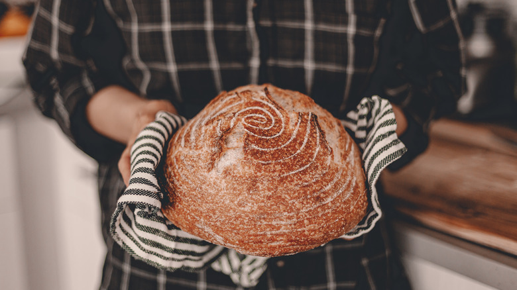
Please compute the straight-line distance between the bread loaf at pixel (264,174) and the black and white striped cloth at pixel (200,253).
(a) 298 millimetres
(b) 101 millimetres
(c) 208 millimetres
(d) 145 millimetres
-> d
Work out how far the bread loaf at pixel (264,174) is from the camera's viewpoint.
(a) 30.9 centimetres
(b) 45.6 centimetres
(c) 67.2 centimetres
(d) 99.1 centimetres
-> b
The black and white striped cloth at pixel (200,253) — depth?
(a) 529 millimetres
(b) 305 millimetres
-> a
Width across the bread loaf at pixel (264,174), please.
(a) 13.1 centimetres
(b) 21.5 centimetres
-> b
